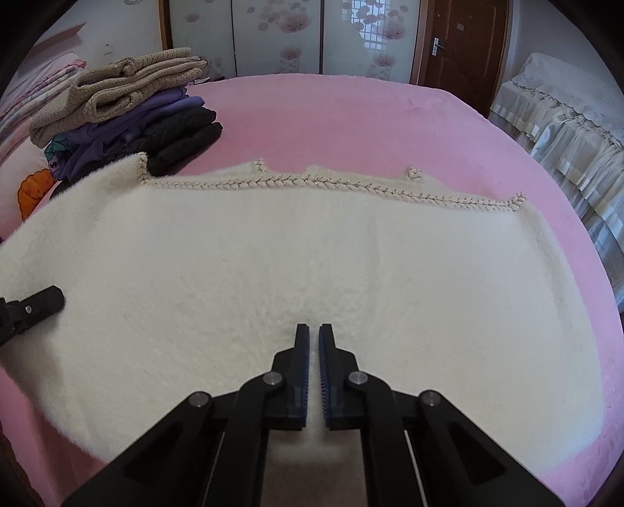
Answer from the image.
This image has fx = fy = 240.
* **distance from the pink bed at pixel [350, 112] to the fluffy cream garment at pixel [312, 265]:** 452 millimetres.
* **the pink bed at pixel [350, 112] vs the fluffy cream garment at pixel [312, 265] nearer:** The fluffy cream garment.
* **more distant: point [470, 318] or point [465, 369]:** Point [470, 318].
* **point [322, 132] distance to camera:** 361 millimetres.
